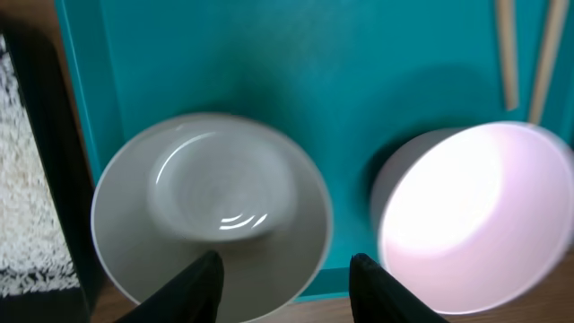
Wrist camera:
Does the direction the gripper faces take it within 3.8 centimetres of the teal tray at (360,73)? (yes/no)
no
Which direction, left or right, aligns the end effector with the white bowl at (212,185)?
left
Does the TCP fall short of the teal tray after 20 centimetres along its heading? (yes/no)
no
